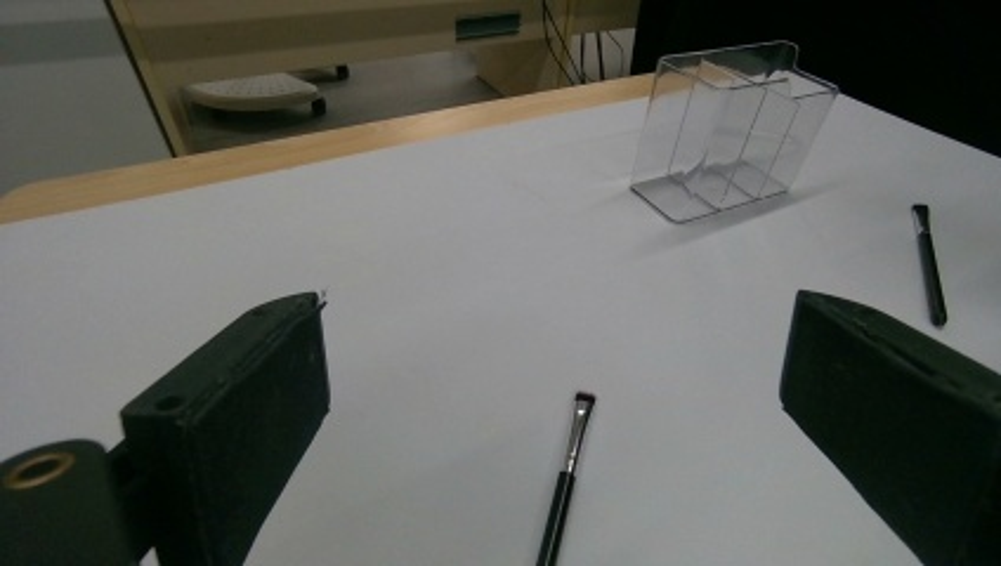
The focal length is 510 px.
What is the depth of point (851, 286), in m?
0.331
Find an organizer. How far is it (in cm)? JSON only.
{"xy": [737, 107], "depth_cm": 32.3}
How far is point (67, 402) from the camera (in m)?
0.240
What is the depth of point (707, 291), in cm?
32.2
